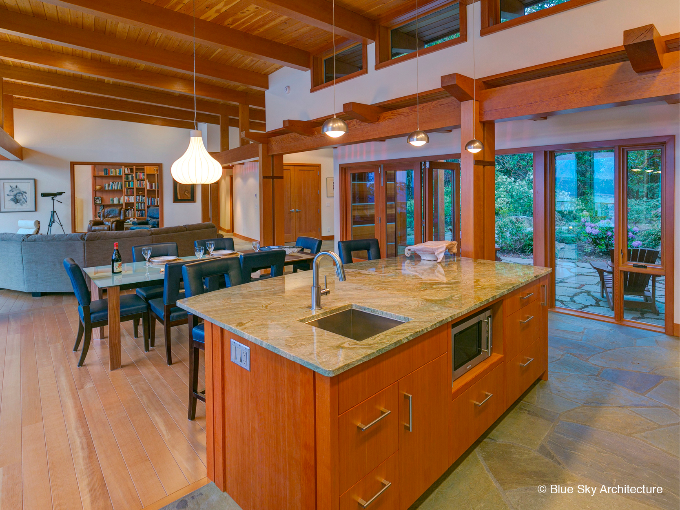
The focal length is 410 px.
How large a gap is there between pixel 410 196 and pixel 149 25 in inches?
169

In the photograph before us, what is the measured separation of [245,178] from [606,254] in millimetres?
9657

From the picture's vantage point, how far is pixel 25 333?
425 cm

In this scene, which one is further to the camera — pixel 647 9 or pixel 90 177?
pixel 90 177

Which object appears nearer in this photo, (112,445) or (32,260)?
(112,445)

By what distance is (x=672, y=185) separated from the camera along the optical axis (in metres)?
3.97

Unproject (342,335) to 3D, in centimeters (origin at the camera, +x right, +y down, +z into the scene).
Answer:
(1, 40, 206)

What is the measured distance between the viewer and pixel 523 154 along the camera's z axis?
17.1 feet

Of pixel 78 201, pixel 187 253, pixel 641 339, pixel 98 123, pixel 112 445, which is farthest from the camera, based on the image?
pixel 78 201

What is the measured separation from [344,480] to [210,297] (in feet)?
4.09

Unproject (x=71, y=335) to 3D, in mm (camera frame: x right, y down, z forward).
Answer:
(-2755, 822, 4199)

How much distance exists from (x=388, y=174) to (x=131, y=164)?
6.73 metres

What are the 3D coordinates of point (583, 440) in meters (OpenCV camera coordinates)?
(1.42, 1.08, 2.39)

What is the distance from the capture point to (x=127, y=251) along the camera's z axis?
6.15 m

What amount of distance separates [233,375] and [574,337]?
369cm

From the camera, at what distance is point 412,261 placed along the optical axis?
3.59m

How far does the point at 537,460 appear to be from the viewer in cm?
220

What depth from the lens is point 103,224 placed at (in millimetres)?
10141

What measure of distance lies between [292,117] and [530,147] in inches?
137

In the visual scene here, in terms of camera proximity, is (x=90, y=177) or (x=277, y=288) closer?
(x=277, y=288)

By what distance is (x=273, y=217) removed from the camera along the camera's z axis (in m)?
6.92

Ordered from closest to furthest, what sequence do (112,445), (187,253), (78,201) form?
(112,445) → (187,253) → (78,201)

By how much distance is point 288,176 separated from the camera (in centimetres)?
1123
